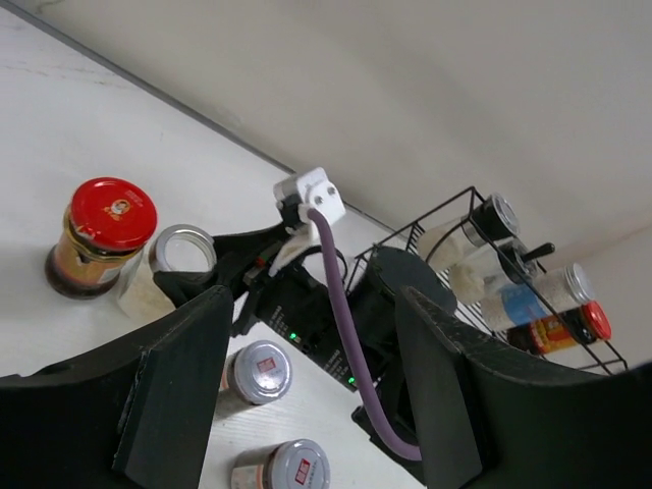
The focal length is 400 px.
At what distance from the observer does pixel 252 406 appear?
1.300 ft

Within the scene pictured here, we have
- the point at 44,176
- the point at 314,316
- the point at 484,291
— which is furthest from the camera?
the point at 484,291

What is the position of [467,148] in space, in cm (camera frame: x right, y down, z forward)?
(23.8, -17.8, 68.7)

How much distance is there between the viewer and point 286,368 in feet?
1.33

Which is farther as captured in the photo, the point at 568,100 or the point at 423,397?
the point at 568,100

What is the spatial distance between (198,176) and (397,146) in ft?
1.10

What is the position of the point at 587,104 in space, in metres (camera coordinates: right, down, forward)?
(0.400, -0.227, 0.612)

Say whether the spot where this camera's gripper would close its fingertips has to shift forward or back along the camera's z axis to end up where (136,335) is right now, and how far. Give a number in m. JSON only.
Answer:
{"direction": "back", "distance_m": 0.054}

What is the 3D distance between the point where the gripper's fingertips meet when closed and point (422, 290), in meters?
0.14

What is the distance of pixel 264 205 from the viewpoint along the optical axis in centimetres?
62.1

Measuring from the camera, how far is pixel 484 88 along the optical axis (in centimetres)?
59.1

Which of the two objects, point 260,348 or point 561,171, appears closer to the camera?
point 260,348

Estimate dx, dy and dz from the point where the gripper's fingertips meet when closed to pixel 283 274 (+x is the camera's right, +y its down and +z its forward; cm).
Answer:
(-3.0, 0.3, 16.8)

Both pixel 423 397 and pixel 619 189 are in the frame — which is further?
pixel 619 189

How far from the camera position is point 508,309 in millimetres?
609

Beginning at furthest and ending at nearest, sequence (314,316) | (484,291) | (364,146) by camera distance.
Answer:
(364,146) > (484,291) > (314,316)

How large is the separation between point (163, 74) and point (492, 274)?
1.821 feet

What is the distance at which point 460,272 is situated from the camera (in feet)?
1.92

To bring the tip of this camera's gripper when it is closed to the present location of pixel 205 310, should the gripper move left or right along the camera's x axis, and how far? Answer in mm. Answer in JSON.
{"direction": "left", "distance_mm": 30}

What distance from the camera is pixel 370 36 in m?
0.53

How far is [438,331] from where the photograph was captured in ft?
0.32

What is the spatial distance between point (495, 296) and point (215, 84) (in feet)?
1.76

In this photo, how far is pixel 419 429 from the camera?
0.370ft

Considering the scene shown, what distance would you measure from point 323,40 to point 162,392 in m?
0.55

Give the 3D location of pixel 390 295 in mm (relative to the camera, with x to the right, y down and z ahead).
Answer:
(40, 29, 258)

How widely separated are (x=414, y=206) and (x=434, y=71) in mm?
293

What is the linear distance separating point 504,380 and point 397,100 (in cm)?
61.1
